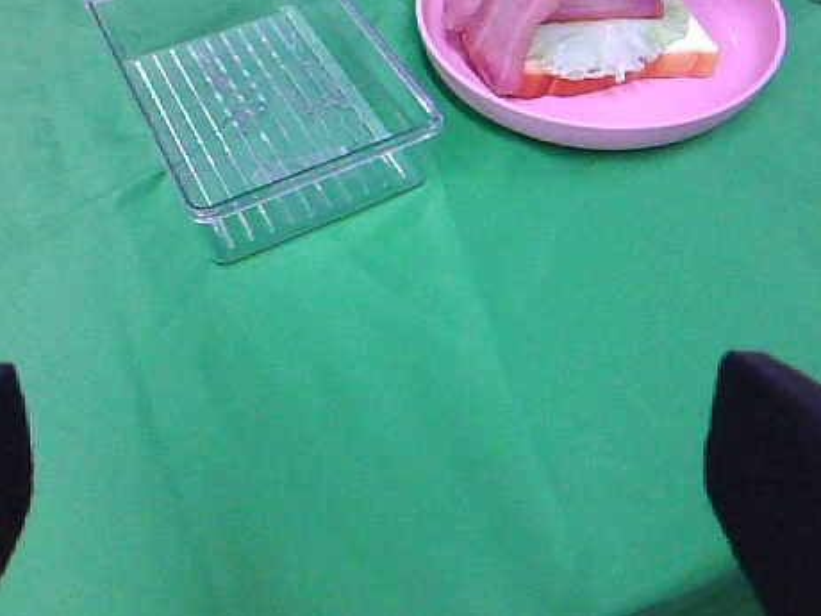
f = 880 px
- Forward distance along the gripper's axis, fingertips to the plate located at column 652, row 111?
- About 37.4 cm
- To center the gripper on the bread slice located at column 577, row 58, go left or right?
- Right
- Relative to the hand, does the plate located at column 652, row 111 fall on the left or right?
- Right
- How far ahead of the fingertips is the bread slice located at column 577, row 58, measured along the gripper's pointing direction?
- About 38.6 cm
